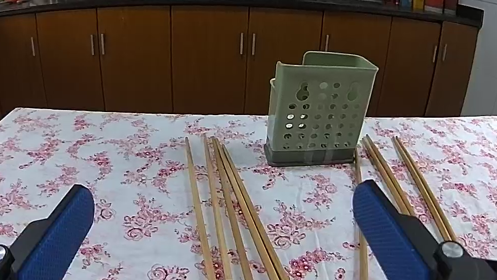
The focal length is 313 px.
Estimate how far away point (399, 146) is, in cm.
45.9
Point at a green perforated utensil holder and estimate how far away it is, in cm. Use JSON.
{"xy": [319, 111], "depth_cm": 38.9}
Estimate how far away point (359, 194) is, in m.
0.11
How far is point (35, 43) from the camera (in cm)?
149.5
